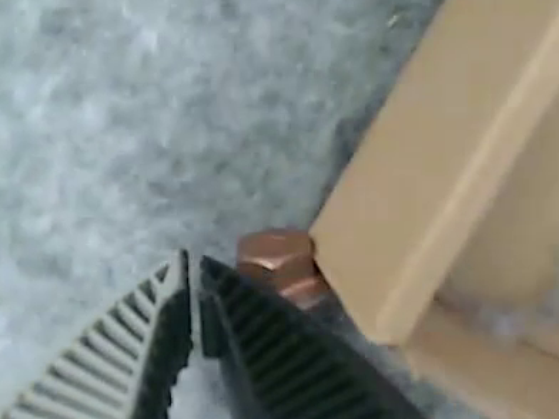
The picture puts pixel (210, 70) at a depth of 115 millimetres.
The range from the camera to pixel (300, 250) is 116 millimetres.
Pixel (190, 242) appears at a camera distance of 122 millimetres.
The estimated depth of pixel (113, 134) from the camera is 116 millimetres.
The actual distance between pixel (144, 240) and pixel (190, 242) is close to 9 millimetres.
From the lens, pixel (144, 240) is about 121 millimetres away.
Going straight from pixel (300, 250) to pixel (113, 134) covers 40 millimetres.
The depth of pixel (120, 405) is 87 millimetres.
